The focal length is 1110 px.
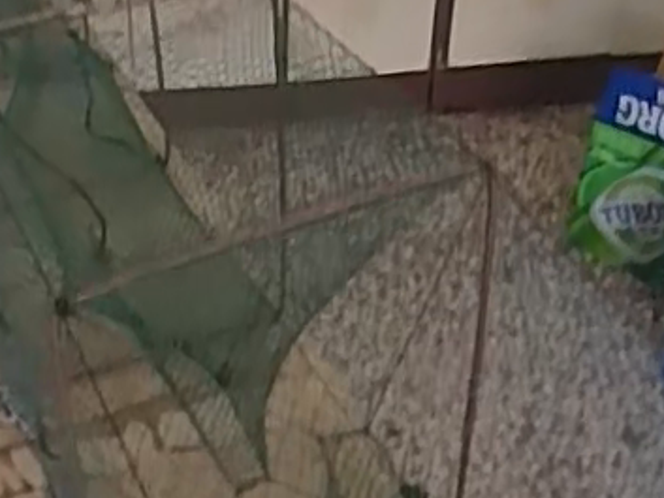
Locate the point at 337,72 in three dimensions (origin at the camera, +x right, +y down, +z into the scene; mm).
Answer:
(7, -358, 2249)

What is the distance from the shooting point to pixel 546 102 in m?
2.467

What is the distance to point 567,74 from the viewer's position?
2.418 m

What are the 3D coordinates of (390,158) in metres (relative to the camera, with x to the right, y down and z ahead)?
(0.113, -0.184, 2.279)

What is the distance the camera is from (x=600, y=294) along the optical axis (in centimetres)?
192.8

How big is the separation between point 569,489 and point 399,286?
1.342 feet

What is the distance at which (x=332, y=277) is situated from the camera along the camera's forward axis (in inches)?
74.50

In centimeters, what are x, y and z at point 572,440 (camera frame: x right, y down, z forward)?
(34.6, 28.0, 168.1)

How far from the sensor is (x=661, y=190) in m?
1.877

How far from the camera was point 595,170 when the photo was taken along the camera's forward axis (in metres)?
1.954

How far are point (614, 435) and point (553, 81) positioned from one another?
38.42 inches

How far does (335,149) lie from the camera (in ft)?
7.444

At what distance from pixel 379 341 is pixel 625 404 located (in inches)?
15.08

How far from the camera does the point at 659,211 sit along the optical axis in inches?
74.52

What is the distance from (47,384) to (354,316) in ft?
3.629

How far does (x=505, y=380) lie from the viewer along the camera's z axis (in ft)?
5.806
